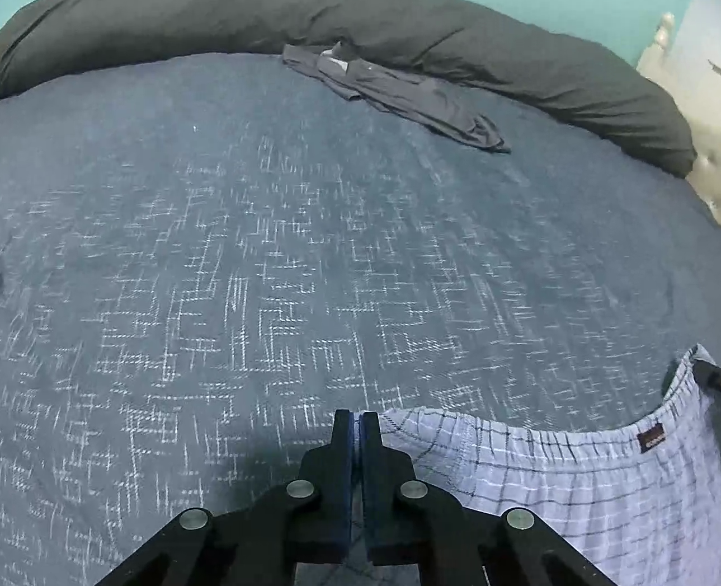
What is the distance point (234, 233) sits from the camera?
0.18m

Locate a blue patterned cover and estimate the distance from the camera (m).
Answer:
(297,255), 0.183 m

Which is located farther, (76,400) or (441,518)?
(76,400)

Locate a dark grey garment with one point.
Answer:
(397,93)

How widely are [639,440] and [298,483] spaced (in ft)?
0.68

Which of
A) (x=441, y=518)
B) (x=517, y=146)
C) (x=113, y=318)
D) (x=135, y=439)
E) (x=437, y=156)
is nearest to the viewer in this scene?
(x=441, y=518)

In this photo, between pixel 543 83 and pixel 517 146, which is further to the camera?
pixel 543 83

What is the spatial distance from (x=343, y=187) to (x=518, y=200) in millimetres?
168

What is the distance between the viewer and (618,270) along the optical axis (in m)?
0.27

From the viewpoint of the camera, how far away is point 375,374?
148 millimetres

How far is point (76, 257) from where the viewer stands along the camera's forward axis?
0.493ft

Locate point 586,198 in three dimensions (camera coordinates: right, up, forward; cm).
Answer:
(28.2, 12.5, 35.5)

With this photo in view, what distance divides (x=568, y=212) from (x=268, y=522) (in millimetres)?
369

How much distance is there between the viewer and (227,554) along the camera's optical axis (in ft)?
0.18

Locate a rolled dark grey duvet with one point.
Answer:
[353,14]

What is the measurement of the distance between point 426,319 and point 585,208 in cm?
30.2

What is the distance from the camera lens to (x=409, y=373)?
0.499ft

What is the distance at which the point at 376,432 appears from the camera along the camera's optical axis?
0.10 m

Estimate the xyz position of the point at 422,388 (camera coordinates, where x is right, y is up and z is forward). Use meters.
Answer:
(0.028, -0.042, 0.149)

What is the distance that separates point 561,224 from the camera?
28.5cm
